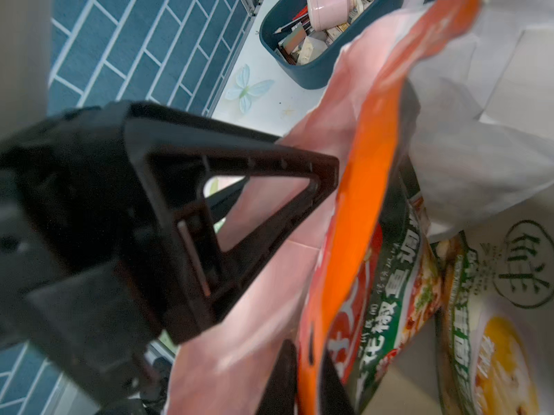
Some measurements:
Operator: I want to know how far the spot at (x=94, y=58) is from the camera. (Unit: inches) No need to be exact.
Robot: 16in.
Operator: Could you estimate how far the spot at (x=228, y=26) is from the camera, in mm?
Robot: 576mm.
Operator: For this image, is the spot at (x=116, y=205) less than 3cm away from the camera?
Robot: No.
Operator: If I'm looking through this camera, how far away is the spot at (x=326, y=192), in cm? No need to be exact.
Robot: 10cm.
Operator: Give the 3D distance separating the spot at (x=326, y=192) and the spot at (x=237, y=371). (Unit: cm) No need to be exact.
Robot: 9cm.
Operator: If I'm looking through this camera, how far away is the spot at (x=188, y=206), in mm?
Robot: 65mm.
